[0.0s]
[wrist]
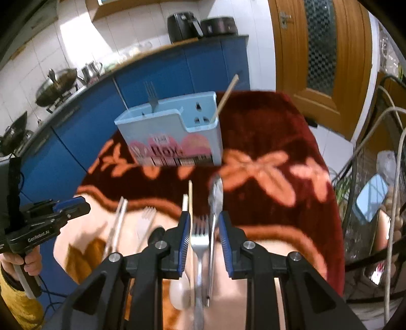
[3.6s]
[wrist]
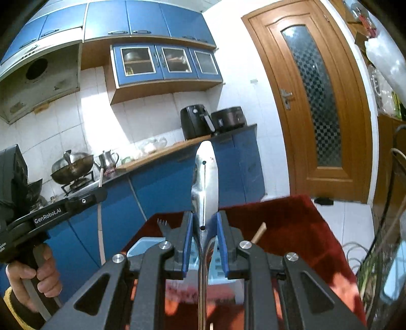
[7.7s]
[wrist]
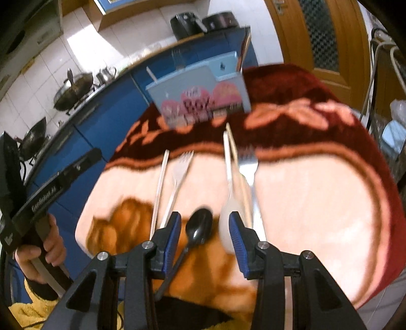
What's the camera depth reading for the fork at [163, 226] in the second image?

The fork at [163, 226] in the second image sits about 235 millimeters away.

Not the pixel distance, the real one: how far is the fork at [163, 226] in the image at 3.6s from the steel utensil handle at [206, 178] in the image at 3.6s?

146 millimeters or so.

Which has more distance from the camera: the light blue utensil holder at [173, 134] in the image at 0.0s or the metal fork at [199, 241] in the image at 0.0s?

The more distant is the light blue utensil holder.

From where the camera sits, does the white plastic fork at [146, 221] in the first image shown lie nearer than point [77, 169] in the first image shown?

Yes

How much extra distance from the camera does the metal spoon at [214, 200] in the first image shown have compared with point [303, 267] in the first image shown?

It's 170 millimeters deeper.

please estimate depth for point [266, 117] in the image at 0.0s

Point [266, 117] in the image at 0.0s sits about 331 millimeters away.

